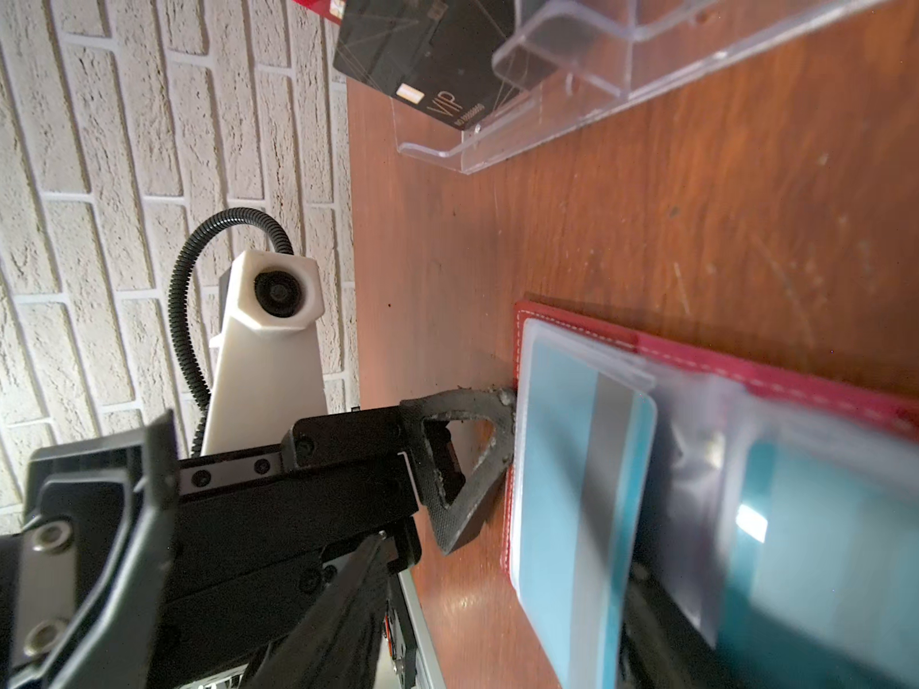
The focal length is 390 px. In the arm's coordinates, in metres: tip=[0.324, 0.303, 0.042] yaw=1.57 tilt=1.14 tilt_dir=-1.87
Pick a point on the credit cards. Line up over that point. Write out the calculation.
Credit cards: at (583, 465)
Going straight down, the gripper lands at: (562, 528)
Offset right in the image ≈ 0.005 m
Offset up in the image ≈ 0.019 m
Image right, in the arm's axes = (cos(yaw), sin(yaw)) = (cos(1.57), sin(1.57)) = (0.001, 1.000)
Image up, in the arm's axes = (-sin(yaw), cos(yaw)) = (-1.000, 0.001)
Move = offset right * image right + offset up * image up = 0.005 * (0.001, 1.000) + 0.019 * (-1.000, 0.001) = (-0.019, 0.005) m
Target = tip + move = (0.324, 0.303) + (-0.019, 0.005) = (0.305, 0.308) m
Distance to move = sqrt((-0.019)^2 + 0.005^2) = 0.01965 m
Lined up already (within 0.02 m)? 0.01965 < 0.02, so yes
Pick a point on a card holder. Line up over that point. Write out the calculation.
Card holder: at (818, 392)
Going straight down, the gripper lands at: (562, 528)
Offset right in the image ≈ 0.046 m
Offset up in the image ≈ 0.048 m
Image right, in the arm's axes = (cos(yaw), sin(yaw)) = (cos(1.57), sin(1.57)) = (0.001, 1.000)
Image up, in the arm's axes = (-sin(yaw), cos(yaw)) = (-1.000, 0.001)
Move = offset right * image right + offset up * image up = 0.046 * (0.001, 1.000) + 0.048 * (-1.000, 0.001) = (-0.048, 0.046) m
Target = tip + move = (0.324, 0.303) + (-0.048, 0.046) = (0.276, 0.349) m
Distance to move = sqrt((-0.048)^2 + 0.046^2) = 0.066 m
Lined up already (within 0.02 m)? 0.066 >= 0.02, so no
